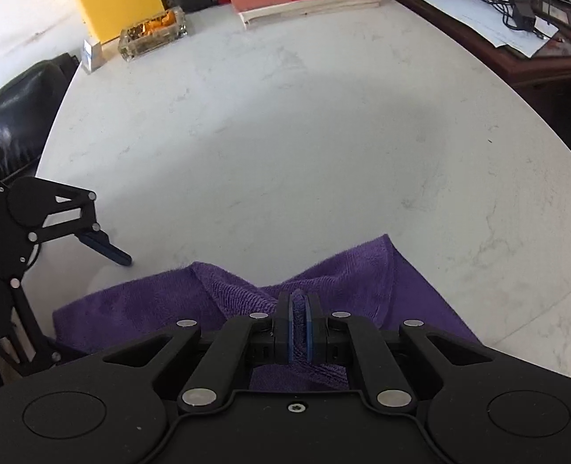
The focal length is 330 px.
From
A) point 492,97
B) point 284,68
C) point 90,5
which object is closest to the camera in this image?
point 492,97

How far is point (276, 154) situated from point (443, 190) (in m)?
0.17

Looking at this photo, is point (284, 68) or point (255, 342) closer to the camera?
point (255, 342)

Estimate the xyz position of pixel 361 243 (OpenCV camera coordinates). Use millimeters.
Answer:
(60, 9, 257)

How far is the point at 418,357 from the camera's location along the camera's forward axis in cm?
7.3

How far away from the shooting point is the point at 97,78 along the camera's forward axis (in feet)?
1.71

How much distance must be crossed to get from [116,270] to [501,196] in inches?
14.91

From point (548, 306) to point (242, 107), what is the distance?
1.282 feet

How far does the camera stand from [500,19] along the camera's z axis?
48.9 cm

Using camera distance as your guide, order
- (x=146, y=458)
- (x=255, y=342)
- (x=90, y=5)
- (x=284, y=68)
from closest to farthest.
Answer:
(x=146, y=458) → (x=255, y=342) → (x=284, y=68) → (x=90, y=5)

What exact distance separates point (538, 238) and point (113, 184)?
45.4cm

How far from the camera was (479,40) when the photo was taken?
1.518ft

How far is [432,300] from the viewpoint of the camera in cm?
23.1

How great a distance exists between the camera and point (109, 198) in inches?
13.43

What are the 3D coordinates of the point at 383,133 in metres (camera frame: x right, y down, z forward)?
(0.104, -0.104, 0.330)

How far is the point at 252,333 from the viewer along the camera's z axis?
9.6 centimetres

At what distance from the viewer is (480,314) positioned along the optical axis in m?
0.22

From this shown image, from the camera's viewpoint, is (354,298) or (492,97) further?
(492,97)

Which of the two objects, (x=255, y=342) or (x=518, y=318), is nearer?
(x=255, y=342)

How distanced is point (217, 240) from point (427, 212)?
7.43 inches

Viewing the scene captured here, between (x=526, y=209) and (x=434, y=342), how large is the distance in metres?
0.27

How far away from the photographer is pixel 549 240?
23.9cm

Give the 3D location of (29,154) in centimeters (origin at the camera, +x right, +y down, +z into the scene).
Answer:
(-76.8, -22.6, 75.2)
